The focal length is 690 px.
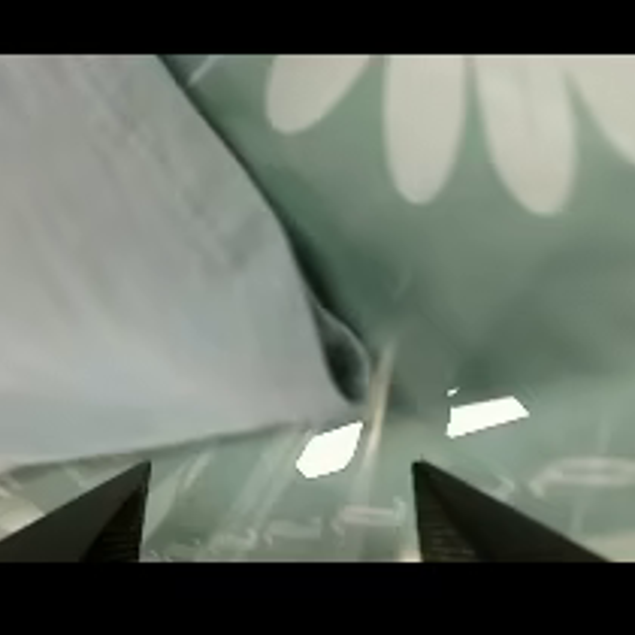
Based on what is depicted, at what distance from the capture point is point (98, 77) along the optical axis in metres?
0.166

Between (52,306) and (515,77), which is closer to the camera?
(515,77)

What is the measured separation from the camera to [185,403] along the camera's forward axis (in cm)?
23.5

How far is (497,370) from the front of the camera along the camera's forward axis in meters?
0.173

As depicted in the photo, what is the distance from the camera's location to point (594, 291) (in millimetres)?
150

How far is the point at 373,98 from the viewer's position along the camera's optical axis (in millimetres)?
144

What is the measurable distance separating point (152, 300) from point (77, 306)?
3.4 cm

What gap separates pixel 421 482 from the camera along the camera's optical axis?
7.32 inches

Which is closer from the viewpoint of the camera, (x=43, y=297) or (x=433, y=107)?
(x=433, y=107)

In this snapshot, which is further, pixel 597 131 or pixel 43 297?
pixel 43 297

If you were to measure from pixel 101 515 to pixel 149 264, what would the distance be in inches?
3.03

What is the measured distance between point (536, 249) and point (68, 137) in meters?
0.121

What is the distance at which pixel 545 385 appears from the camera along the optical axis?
0.559 feet

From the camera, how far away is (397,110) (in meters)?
0.143

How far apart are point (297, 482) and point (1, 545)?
12.0 centimetres

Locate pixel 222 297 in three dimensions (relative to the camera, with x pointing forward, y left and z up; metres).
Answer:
(0.195, 0.027, 0.006)

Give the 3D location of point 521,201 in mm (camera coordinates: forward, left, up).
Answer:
(144, -41, 24)

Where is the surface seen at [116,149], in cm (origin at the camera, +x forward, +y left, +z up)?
(17.7, 5.2, 4.3)

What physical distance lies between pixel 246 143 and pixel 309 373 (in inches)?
2.74

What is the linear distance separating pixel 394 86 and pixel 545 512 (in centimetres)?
12.5

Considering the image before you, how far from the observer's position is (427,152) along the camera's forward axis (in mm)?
146
